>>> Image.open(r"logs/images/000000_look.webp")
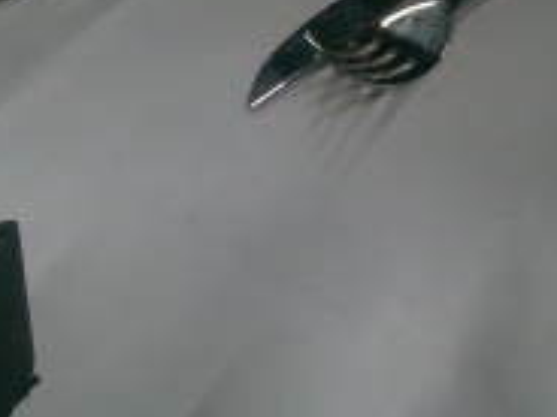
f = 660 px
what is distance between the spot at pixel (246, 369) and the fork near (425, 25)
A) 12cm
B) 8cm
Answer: A) 12cm
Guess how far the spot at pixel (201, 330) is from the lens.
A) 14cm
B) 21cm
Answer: A) 14cm
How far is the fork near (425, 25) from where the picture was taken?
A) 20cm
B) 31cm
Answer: A) 20cm
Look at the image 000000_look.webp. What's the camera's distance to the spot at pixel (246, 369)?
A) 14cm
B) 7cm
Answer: A) 14cm
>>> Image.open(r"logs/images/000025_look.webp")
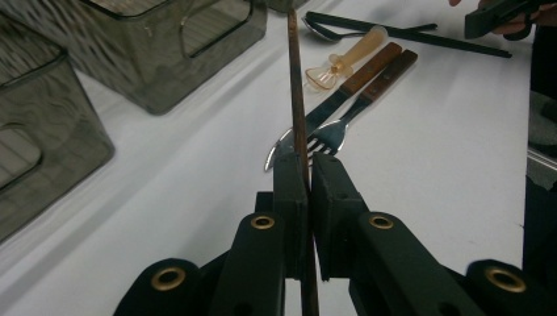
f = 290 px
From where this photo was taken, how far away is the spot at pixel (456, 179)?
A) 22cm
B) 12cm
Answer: A) 22cm
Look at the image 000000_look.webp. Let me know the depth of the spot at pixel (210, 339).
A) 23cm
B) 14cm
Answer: B) 14cm
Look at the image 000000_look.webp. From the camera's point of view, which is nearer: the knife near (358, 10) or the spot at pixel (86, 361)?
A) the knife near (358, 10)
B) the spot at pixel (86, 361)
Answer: B) the spot at pixel (86, 361)
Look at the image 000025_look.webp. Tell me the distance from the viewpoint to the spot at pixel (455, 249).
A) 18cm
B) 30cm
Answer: A) 18cm
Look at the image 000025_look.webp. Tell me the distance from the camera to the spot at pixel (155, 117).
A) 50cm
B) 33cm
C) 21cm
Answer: C) 21cm
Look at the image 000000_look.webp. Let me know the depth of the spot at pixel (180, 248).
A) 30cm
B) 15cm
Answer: B) 15cm
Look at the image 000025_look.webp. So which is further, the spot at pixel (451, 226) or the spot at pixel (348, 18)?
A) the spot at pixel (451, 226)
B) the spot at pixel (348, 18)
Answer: B) the spot at pixel (348, 18)
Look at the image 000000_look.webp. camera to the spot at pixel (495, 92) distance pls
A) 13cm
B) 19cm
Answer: B) 19cm
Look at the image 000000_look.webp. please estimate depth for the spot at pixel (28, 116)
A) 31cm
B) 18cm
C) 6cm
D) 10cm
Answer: B) 18cm
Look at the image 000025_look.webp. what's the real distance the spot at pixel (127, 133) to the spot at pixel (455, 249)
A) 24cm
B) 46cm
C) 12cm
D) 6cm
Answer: A) 24cm
